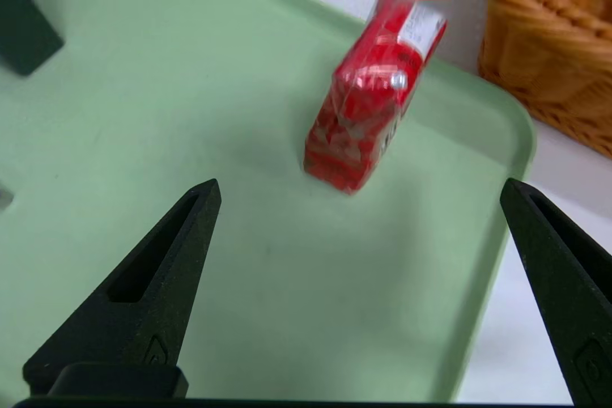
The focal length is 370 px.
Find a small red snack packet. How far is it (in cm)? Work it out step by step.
Pixel: (376, 75)
Edge pixels: (334, 73), (406, 109)
Size in the image = sqrt((406 - 334)^2 + (109 - 73)^2) = 80 px
Physical size: about 2.7 cm
Distance from the camera = focal length * physical size / size in the image = 370 * 2.7 / 80 = 12.5 cm
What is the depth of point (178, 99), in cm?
20.9
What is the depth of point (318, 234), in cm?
19.3
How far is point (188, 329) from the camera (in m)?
0.171
